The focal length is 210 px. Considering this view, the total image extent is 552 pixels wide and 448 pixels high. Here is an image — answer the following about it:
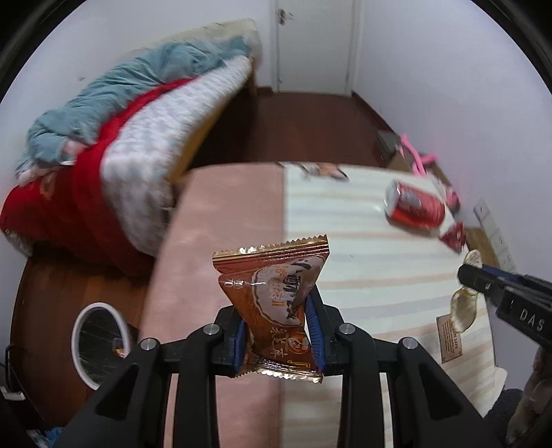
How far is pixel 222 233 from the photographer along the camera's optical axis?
1.086 feet

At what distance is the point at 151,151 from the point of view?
16.66 inches

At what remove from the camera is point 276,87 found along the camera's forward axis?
2017 mm

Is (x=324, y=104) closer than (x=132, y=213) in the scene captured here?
No

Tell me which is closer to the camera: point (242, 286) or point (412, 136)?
point (242, 286)

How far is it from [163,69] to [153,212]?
1.10m

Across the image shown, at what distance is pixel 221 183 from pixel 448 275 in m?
0.46

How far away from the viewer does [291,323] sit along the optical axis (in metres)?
0.09

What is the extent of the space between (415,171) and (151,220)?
45.17 inches

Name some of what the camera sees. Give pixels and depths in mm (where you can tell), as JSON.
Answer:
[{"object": "striped cream cloth", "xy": [362, 262], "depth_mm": 298}, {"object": "white round bin", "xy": [98, 345]}, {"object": "red soda can", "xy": [416, 209], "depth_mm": 299}, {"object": "shiny brown snack wrapper", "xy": [273, 303], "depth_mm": 88}, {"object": "pale peel", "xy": [464, 305]}]

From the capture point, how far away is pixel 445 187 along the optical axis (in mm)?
722

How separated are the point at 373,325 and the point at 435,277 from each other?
0.15 m

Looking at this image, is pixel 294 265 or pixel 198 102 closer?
pixel 294 265

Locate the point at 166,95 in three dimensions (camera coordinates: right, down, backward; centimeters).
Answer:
(-54.8, -68.3, -78.0)

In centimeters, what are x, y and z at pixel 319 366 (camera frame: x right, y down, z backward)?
(1.6, 5.2, -6.9)

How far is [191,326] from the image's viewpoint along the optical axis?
0.800 ft

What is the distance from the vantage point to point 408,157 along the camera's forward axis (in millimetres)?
938

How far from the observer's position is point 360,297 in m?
0.27
